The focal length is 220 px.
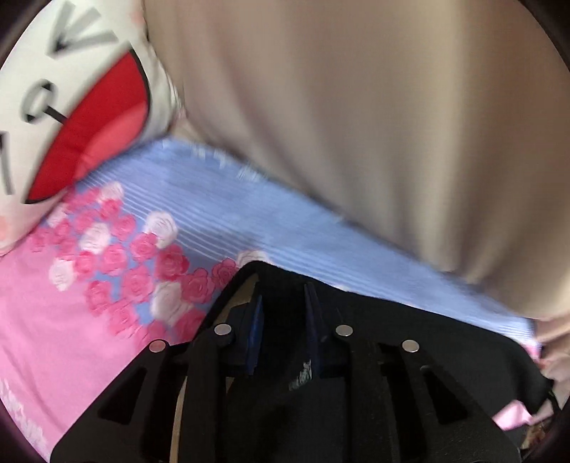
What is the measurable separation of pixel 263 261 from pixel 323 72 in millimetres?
176

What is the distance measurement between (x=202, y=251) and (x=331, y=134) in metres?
0.164

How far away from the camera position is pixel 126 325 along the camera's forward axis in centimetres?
14.4

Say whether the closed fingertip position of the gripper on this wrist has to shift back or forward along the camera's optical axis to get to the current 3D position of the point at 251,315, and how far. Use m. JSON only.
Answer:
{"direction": "back", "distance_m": 0.041}

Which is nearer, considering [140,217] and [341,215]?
[140,217]

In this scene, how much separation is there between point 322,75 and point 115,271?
247mm

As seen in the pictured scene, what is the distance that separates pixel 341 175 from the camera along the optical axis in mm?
206

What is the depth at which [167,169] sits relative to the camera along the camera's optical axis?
0.250 meters

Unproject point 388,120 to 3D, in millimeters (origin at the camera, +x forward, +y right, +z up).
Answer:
(134, 77, 82)

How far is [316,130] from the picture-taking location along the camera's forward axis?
17.4 centimetres

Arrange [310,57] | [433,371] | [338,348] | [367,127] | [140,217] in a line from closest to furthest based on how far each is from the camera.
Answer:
1. [433,371]
2. [338,348]
3. [310,57]
4. [367,127]
5. [140,217]

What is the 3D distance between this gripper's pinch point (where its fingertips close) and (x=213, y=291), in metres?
0.092

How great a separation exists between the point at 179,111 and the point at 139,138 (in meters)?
0.062

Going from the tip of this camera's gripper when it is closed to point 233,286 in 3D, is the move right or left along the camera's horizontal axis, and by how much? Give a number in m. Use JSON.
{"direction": "left", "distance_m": 0.046}

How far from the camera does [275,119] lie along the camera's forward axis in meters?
0.183

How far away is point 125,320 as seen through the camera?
14.6 centimetres

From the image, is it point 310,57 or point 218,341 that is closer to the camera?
point 218,341

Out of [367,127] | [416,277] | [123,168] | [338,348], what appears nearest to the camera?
[338,348]

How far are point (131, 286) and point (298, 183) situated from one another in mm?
212

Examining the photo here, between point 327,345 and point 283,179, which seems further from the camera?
point 283,179

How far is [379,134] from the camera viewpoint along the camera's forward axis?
0.148 meters

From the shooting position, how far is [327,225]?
27.9cm

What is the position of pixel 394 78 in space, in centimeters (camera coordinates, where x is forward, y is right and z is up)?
(10.6, 7.3, 10.2)

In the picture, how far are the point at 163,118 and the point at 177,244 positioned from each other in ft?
0.509

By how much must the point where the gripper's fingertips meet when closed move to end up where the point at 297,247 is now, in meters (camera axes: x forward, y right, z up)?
(0.117, 0.016, 0.017)

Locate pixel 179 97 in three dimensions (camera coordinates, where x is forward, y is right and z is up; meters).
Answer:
(0.210, -0.127, 0.164)

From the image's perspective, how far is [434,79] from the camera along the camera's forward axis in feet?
0.303
